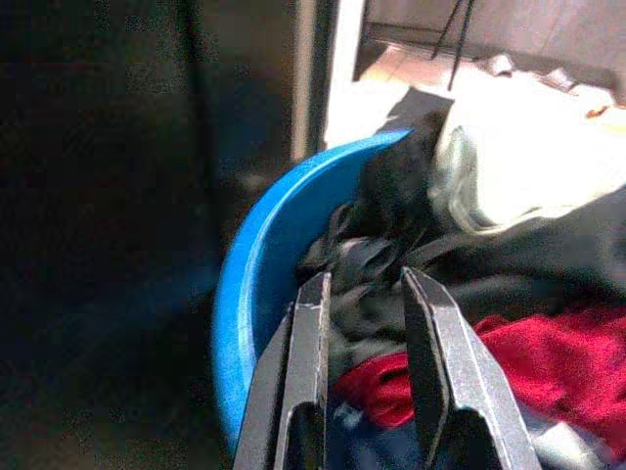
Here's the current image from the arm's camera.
What's the camera's distance to the spot at <352, 237>?
(1) 0.273 metres (2) 0.502 metres
1
Distance from camera to the spot at <413, 256>: does it exceed 0.1 metres?
(1) No (2) Yes
2
Tell me the distance from the viewpoint to the spot at <542, 333>.
(1) 0.156 metres (2) 0.260 metres
1
In terms of distance from the camera, by what margin does the spot at <521, 323> exceed the spot at <456, 422>?
(1) 0.059 metres (2) 0.093 metres (3) 0.146 metres
2
What's the camera depth reading for the spot at <360, 206>?
(1) 0.181 metres (2) 0.118 metres (3) 0.076 metres (4) 0.280 metres
4
For this image, determine the depth of the spot at <392, 216>.
(1) 0.144 metres (2) 0.264 metres
2
